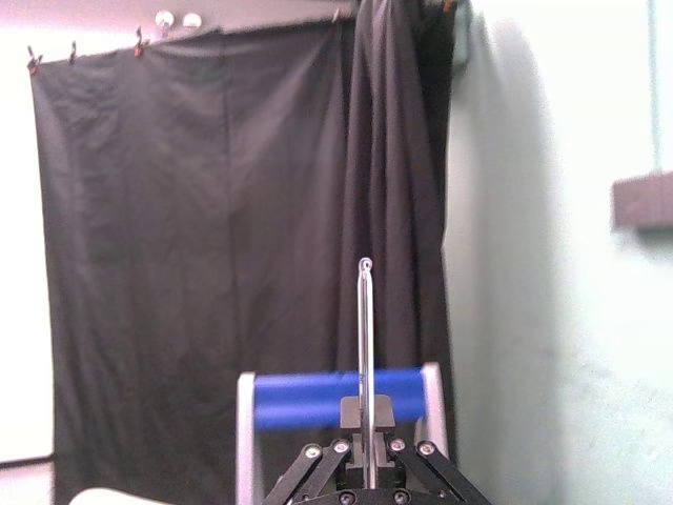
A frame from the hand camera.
Q: Estimate the distance from the camera to point (281, 106). Answer in a sentence.
A: The camera is 132.0 cm from point (281, 106).
Q: Quick one: depth of point (419, 77)? Answer in a sentence.
A: That's 106.9 cm.
Q: Is there a blue horizontal bar in view?
A: yes
Q: What's the camera depth reading for the pale green wall at (568, 316)? Tell me briefly. Not visible? Then just say 'unknown'.
A: About 90.3 cm.
